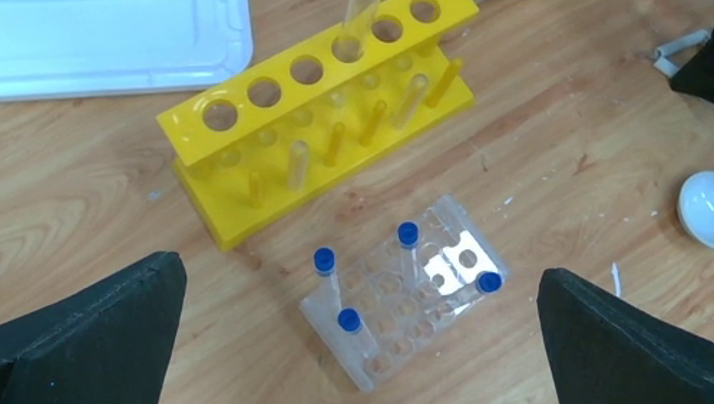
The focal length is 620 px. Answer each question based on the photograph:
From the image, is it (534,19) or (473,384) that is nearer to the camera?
(473,384)

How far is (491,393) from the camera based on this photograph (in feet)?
1.482

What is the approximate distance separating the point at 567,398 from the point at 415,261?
0.326m

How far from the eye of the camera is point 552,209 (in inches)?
19.55

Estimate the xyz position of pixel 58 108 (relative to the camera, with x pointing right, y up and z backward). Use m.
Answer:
(-0.226, 0.071, -0.466)

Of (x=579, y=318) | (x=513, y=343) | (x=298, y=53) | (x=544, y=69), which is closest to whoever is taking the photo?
(x=579, y=318)

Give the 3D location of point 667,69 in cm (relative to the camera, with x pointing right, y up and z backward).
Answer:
(27.6, 11.8, -54.4)

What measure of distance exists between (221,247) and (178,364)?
86 mm

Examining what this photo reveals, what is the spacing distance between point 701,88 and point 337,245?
0.330m

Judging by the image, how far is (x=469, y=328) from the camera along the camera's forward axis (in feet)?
1.518

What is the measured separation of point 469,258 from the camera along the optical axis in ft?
1.479

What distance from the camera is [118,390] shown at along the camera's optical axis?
0.369 ft

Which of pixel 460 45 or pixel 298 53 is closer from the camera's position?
pixel 298 53

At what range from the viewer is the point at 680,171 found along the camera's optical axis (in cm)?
52.1

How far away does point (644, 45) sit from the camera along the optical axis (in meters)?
0.551

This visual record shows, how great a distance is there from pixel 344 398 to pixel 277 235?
0.127 metres

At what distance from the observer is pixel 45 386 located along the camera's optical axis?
87mm

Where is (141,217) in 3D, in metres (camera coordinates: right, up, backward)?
(-0.158, -0.011, -0.453)

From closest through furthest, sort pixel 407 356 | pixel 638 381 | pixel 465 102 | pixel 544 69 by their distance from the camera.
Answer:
pixel 638 381 < pixel 407 356 < pixel 465 102 < pixel 544 69

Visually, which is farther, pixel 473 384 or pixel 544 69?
pixel 544 69

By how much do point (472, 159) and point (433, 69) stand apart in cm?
7.9

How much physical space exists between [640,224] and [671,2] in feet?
0.733

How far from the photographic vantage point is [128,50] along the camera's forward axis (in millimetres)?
481
